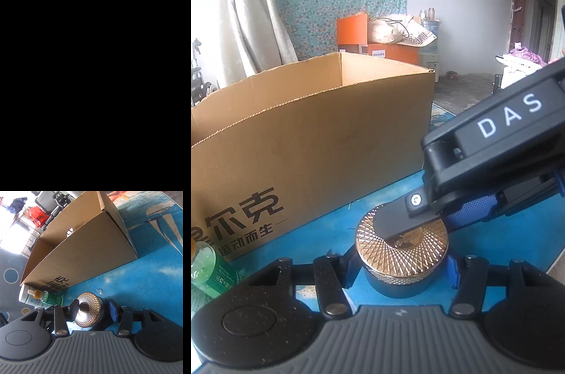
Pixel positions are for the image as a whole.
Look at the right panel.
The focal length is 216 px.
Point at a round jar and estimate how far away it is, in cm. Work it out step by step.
Pixel: (401, 252)
Edge pixels: (355, 243), (440, 263)
Size in the image = √((440 - 355)² + (263 - 243)²) = 87 px
Real size ≈ 4.9 cm
Distance = focal length · real size / size in the image = 216 · 4.9 / 87 = 12.2 cm
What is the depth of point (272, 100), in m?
0.270
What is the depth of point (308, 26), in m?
1.291
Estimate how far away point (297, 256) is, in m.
0.164
